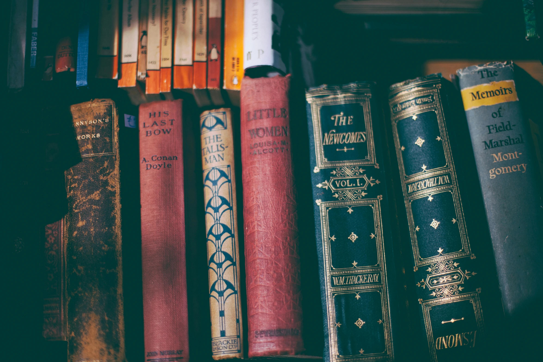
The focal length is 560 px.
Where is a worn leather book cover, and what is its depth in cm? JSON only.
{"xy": [271, 221], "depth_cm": 38.6}
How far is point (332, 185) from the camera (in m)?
0.40
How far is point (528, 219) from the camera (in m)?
0.38
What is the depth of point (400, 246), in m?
0.40
